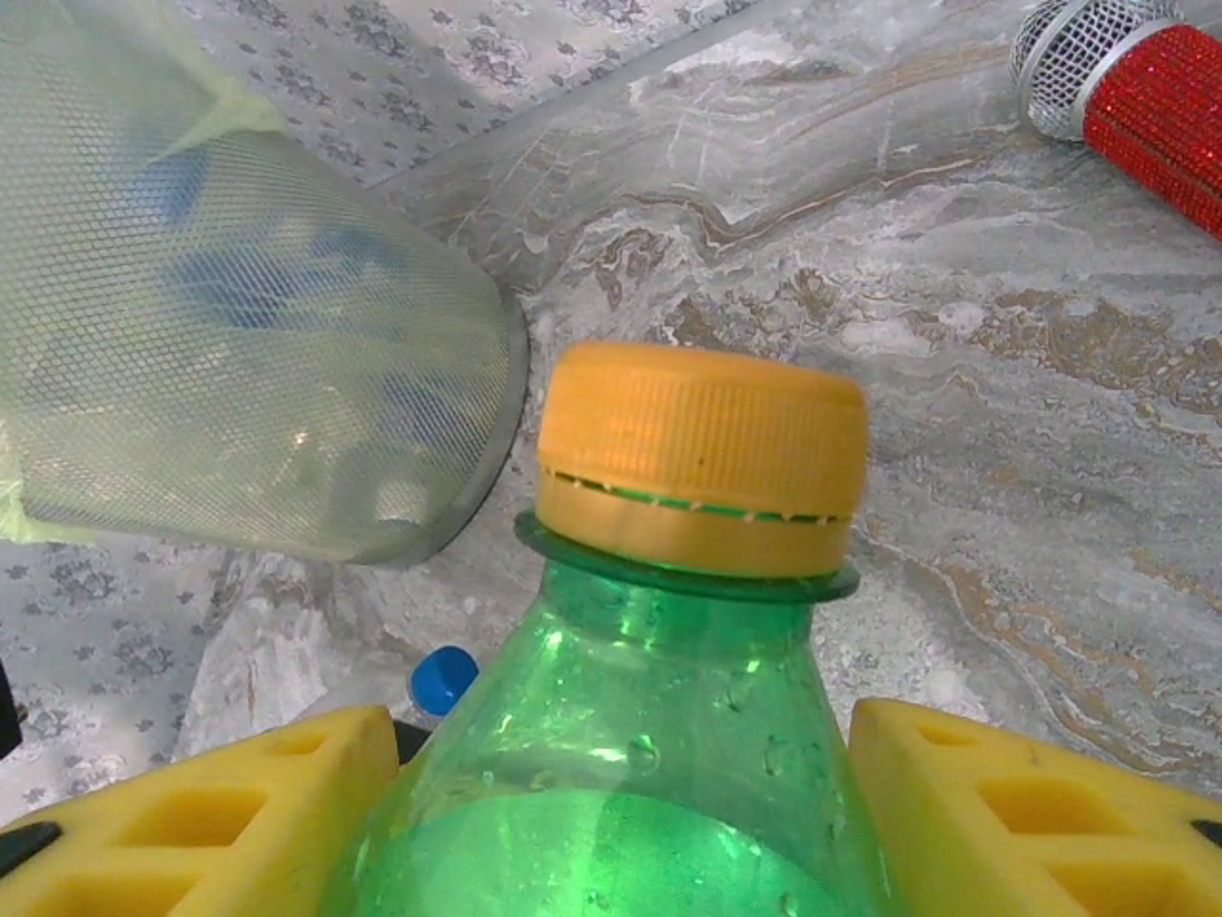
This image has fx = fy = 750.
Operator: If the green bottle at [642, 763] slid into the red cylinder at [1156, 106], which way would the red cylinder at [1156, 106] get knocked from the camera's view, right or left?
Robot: right
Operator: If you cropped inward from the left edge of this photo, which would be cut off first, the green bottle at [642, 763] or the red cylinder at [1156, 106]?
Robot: the green bottle
